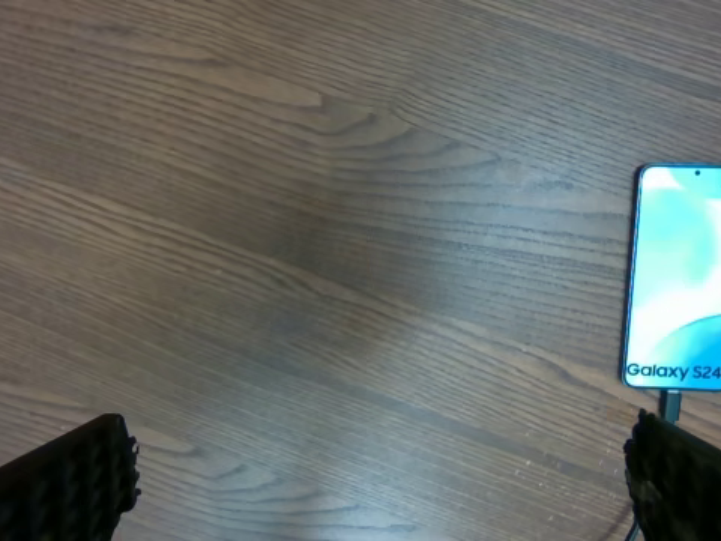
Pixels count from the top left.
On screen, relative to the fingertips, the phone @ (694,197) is higher.
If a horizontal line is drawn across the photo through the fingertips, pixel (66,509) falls below it.
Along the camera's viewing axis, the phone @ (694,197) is 33 centimetres out.
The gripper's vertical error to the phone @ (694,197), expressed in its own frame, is 3 centimetres down.
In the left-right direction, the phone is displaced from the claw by 22 centimetres right.
